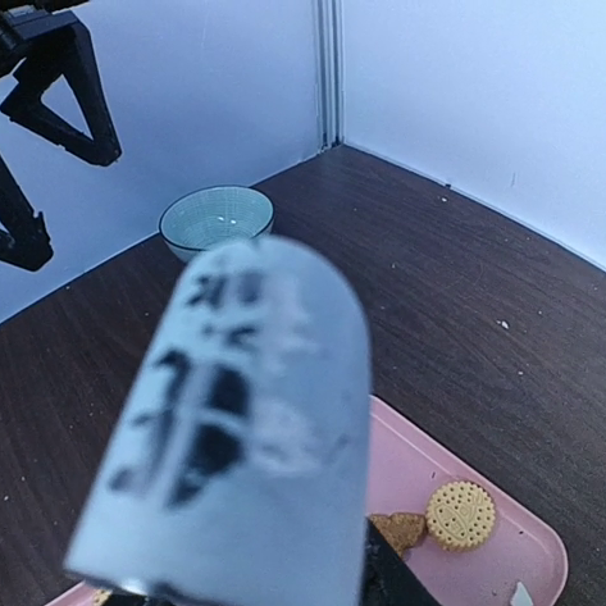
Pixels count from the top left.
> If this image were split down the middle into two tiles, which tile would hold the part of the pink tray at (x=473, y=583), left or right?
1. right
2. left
1
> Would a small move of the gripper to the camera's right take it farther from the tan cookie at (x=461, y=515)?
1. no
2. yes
1
